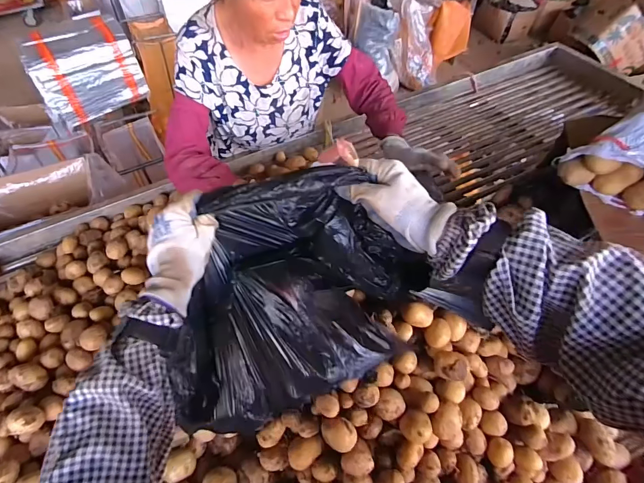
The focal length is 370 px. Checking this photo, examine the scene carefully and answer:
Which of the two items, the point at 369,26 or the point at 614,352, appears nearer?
the point at 614,352

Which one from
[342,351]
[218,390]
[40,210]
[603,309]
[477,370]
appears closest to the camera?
[603,309]

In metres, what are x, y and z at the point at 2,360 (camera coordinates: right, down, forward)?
(-0.596, 0.222, 0.634)

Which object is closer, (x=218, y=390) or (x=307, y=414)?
(x=218, y=390)

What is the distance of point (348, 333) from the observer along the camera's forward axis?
1.724 ft

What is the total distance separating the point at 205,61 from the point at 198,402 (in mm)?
627

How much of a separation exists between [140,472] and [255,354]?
0.20 meters

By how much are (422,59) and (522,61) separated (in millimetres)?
1254

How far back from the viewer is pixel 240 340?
1.568ft

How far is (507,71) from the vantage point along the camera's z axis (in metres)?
1.20

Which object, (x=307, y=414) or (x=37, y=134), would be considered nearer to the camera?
(x=307, y=414)

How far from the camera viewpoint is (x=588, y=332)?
12.17 inches

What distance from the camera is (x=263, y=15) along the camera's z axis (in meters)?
0.64

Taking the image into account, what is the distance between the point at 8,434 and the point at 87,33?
6.193 ft

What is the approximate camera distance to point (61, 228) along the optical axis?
2.977ft

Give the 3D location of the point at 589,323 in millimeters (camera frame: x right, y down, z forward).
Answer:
(208, 65, 308)

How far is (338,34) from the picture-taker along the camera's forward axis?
2.649ft

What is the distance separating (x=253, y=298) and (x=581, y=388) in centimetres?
34.0

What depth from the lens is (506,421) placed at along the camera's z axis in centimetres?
57.2

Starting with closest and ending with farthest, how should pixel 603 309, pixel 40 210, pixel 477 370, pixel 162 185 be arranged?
pixel 603 309 → pixel 477 370 → pixel 162 185 → pixel 40 210

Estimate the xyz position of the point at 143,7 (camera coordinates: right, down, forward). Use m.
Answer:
(-0.977, -1.273, 1.925)

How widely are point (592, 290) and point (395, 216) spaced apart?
0.16 m

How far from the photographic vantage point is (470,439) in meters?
0.56
